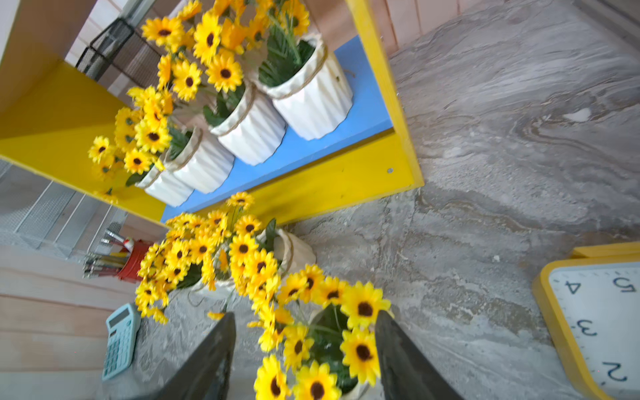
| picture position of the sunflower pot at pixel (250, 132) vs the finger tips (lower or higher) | higher |
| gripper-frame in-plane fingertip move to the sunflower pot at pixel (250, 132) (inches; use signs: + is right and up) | [-3.3, 0.9] |
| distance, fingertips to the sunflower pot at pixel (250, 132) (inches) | 10.7 |
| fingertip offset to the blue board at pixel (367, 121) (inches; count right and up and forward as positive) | [2.7, 1.7, 8.4] |
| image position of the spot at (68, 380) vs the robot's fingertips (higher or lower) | lower |
